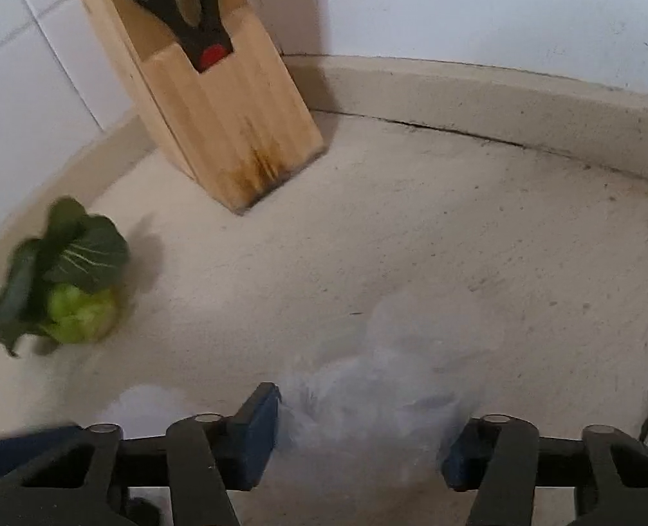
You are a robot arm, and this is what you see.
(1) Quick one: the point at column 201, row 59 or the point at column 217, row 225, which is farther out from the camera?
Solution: The point at column 217, row 225.
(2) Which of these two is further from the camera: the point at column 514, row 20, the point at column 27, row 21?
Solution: The point at column 27, row 21.
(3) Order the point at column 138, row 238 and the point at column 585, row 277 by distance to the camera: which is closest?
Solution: The point at column 585, row 277.
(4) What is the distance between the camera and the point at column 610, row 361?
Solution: ~15.1 centimeters.
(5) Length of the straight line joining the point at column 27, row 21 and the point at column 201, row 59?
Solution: ~21.3 centimeters.
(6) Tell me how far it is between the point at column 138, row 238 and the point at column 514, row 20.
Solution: ~27.4 centimeters.
